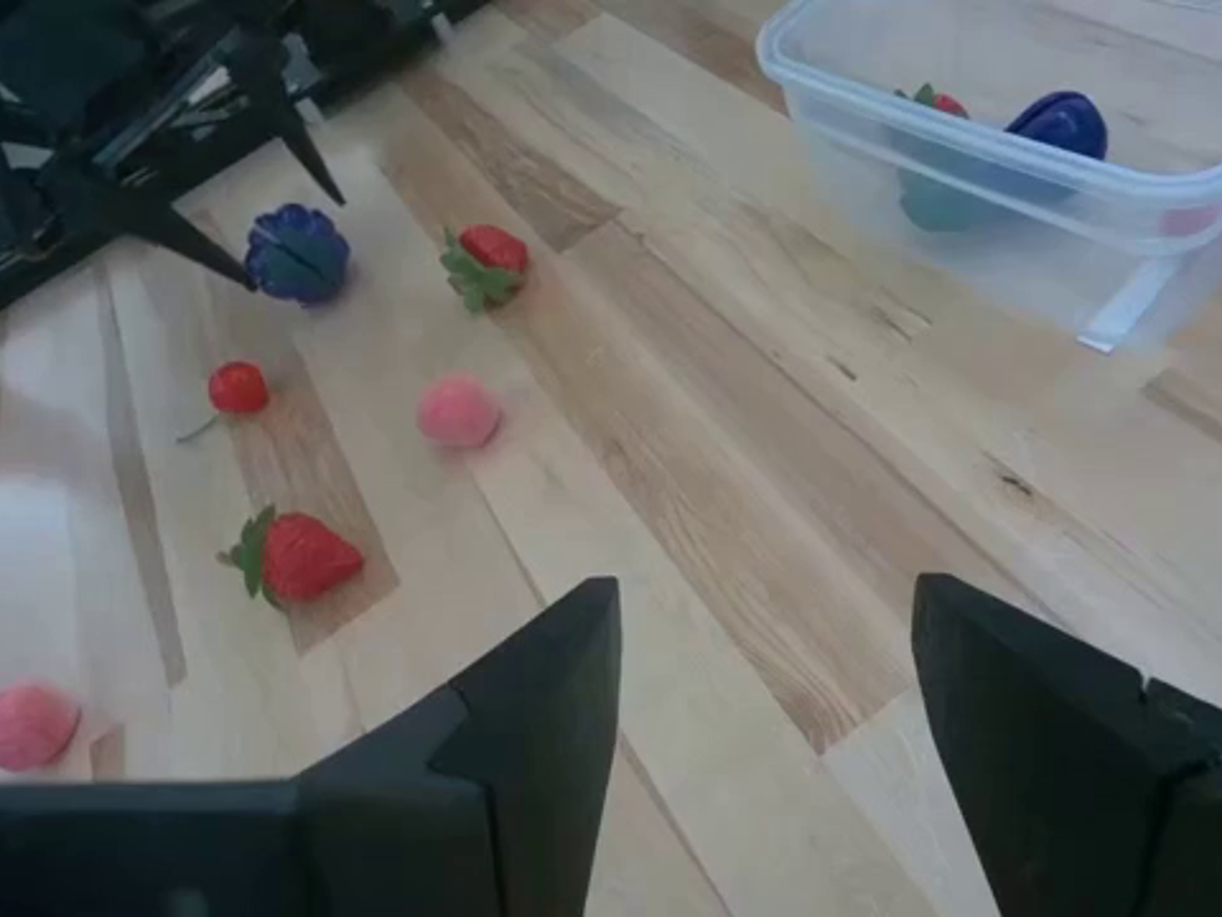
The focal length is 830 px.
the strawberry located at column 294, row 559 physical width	3.9 cm
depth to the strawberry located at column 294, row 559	30.7 cm
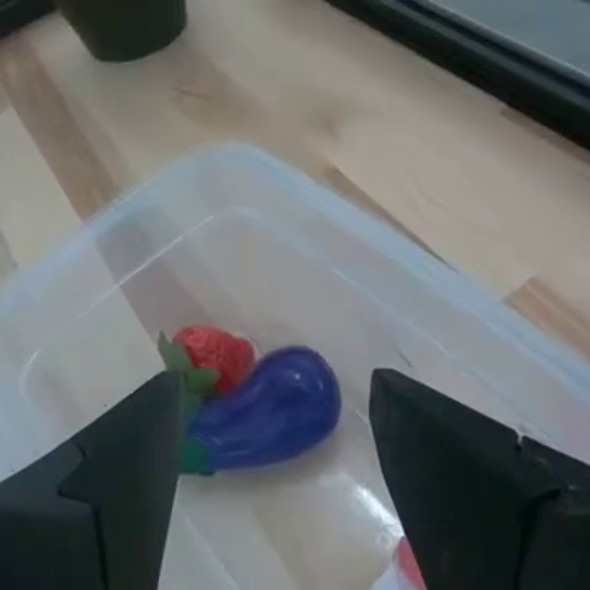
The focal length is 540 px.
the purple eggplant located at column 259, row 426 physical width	3.0 cm
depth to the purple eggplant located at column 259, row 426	17.7 cm
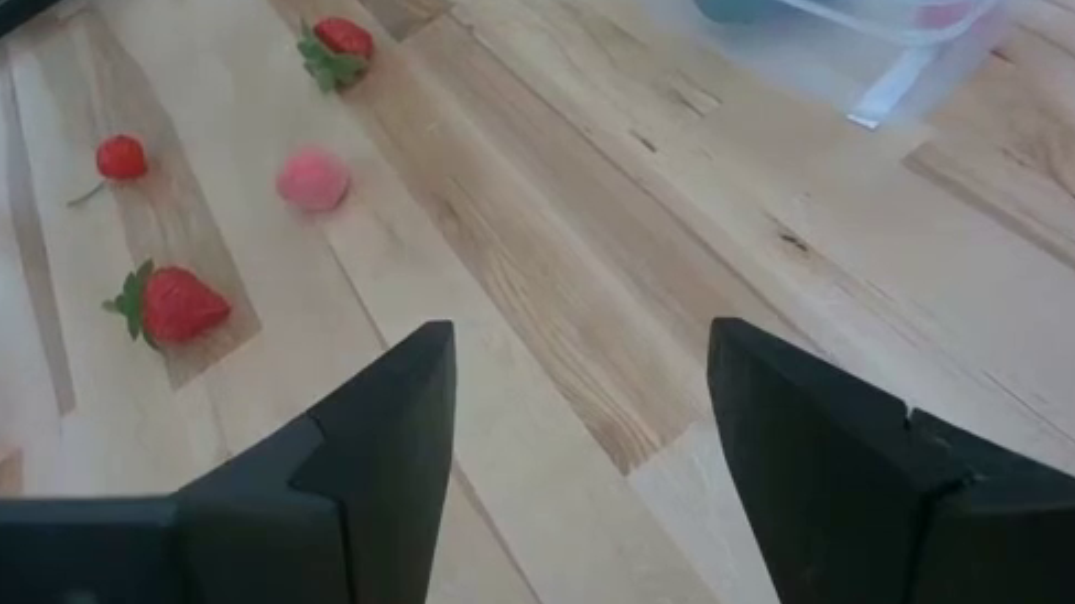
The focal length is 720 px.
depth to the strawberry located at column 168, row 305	30.6 cm
